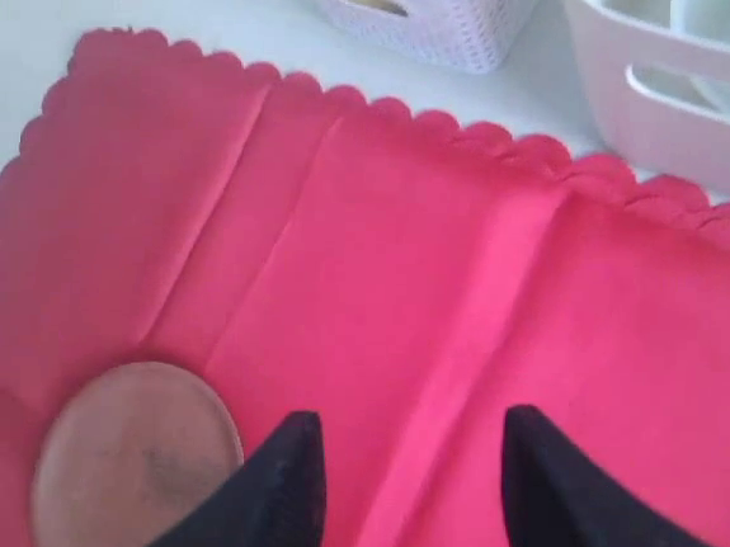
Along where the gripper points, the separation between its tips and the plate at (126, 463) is 0.219 meters.
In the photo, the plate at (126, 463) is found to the left of the gripper.
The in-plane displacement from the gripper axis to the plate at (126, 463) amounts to 0.167 meters to the left and 0.163 meters down.
